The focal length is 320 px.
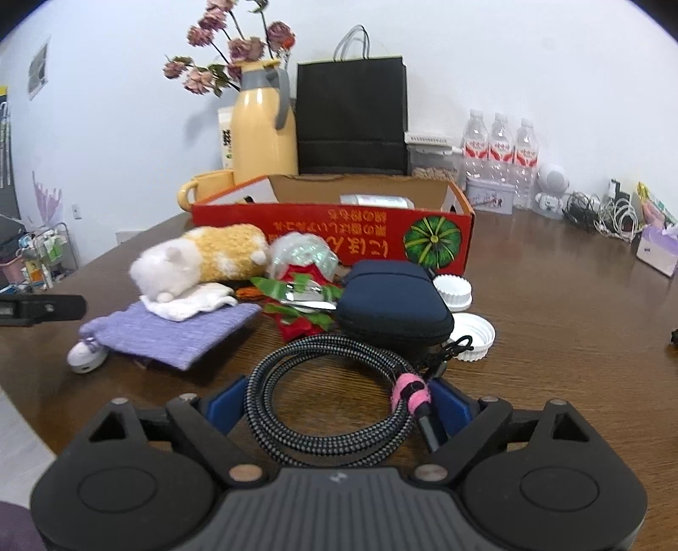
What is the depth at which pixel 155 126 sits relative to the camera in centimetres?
83.8

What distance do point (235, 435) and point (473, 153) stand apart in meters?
0.717

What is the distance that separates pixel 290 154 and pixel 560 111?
2.184ft

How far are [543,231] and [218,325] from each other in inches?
22.90

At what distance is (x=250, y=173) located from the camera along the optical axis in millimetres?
575

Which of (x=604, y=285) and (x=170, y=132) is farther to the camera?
(x=170, y=132)

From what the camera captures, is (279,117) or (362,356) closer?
(362,356)

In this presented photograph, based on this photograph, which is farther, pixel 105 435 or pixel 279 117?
pixel 279 117

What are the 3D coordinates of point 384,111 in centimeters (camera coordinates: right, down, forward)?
(9.4, -41.1, 57.1)

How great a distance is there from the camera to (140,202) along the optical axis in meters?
1.018

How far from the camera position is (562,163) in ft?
1.913

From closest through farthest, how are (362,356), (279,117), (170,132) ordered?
1. (362,356)
2. (279,117)
3. (170,132)

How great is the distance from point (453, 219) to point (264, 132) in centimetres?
43.6

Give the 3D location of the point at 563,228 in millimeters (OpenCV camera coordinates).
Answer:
(474, -164, 532)

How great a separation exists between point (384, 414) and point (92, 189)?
1589mm

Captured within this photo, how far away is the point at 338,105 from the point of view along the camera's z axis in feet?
1.956

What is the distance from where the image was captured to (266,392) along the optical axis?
0.136 m

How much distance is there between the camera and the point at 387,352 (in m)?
0.162

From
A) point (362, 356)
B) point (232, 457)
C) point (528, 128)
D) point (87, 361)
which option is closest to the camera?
point (232, 457)

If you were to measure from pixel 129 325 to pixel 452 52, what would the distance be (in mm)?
825

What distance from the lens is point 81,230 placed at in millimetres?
1210

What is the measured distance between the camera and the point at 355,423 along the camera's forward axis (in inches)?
6.72

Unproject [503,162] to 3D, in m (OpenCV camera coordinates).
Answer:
(0.375, -0.329, 0.597)
